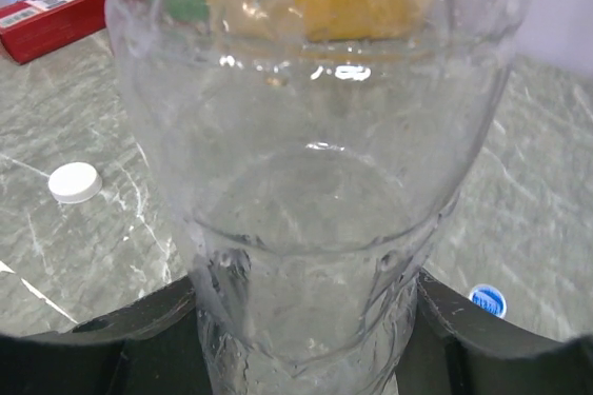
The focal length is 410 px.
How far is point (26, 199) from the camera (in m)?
0.353
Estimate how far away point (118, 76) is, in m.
0.467
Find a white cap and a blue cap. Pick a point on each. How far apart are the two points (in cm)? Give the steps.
White cap: at (76, 182), depth: about 35.6 cm
Blue cap: at (486, 295), depth: about 31.7 cm
Gap in the image plane: about 35.3 cm
Depth gap = 35.6 - 31.7 = 3.9 cm
Total distance = sqrt(gap in the image plane^2 + depth gap^2) = sqrt(35.3^2 + 3.9^2) = 35.5 cm
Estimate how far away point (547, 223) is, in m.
0.387
